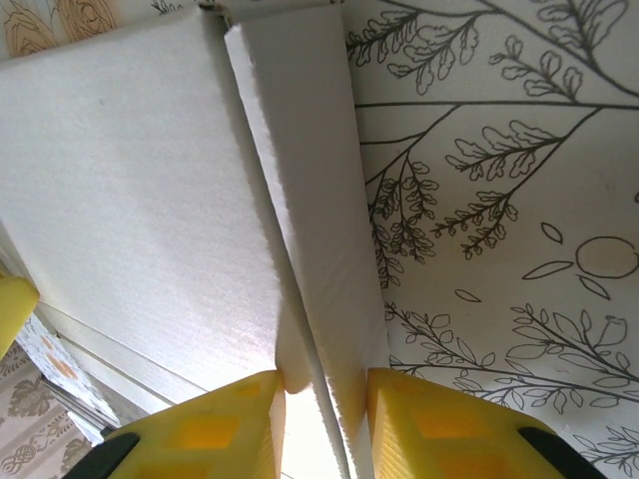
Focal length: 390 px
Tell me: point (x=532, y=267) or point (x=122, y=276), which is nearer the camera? point (x=532, y=267)
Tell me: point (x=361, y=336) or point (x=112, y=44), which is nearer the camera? point (x=112, y=44)
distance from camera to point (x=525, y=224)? about 7.2cm
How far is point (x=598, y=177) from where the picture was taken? about 6.2cm
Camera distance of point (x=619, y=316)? about 7.1cm
